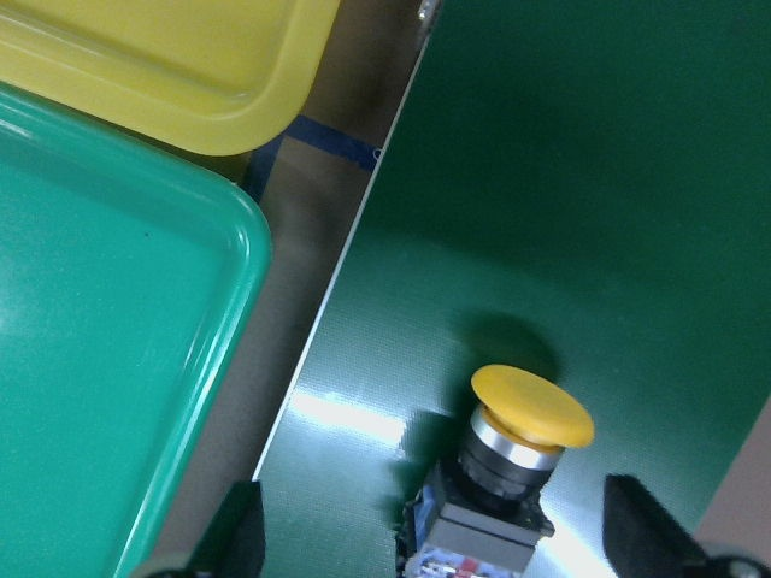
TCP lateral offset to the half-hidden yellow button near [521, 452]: Right by 1.0 inches
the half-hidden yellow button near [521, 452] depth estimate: 6.3 inches
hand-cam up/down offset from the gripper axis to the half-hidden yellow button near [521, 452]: Up by 0.4 inches
